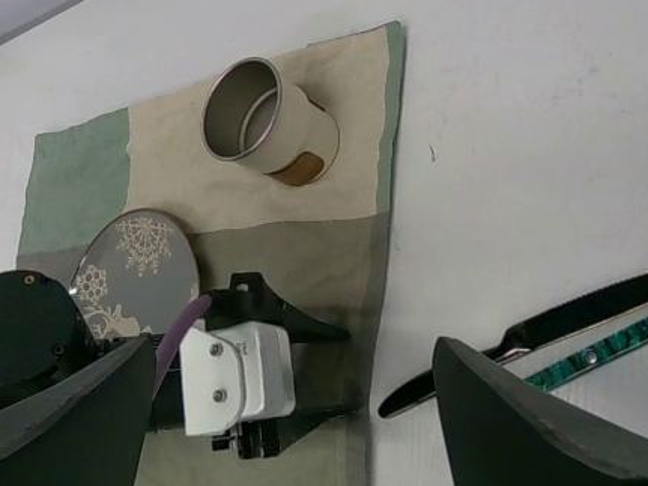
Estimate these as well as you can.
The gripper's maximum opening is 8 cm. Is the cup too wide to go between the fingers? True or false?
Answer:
false
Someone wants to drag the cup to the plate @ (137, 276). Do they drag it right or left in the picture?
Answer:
left
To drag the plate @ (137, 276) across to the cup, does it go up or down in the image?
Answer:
up
